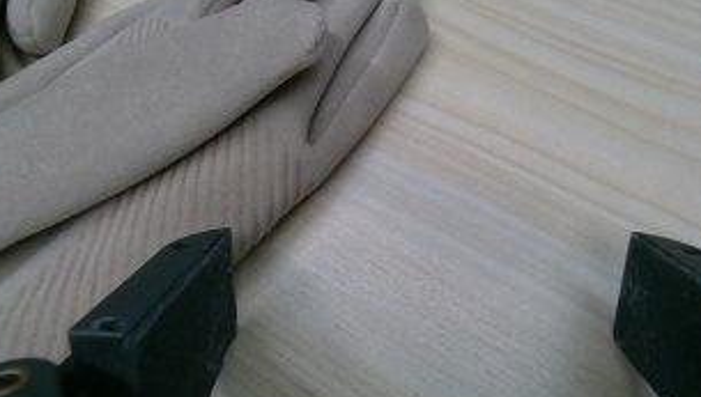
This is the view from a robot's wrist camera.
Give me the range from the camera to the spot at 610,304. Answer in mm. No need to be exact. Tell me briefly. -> Roughly 105 mm from the viewpoint.
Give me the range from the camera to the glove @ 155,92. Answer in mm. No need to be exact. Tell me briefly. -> Roughly 103 mm from the viewpoint.
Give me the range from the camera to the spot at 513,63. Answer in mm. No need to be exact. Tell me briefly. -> Roughly 143 mm from the viewpoint.
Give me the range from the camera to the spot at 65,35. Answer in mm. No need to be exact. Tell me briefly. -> Roughly 165 mm from the viewpoint.
